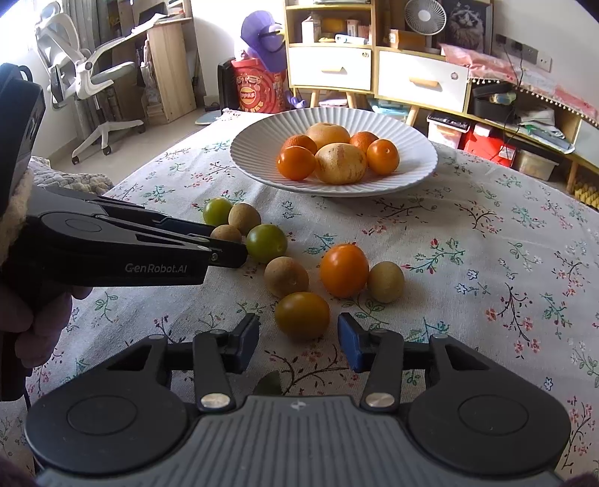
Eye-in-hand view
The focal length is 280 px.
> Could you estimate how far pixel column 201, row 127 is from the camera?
132.8 centimetres
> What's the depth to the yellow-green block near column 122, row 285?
I'd need a view that shows the yellow-green block, and this one doesn't.
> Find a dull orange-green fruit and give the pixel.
column 301, row 315
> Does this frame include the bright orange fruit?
Yes
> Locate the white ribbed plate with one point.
column 258, row 150
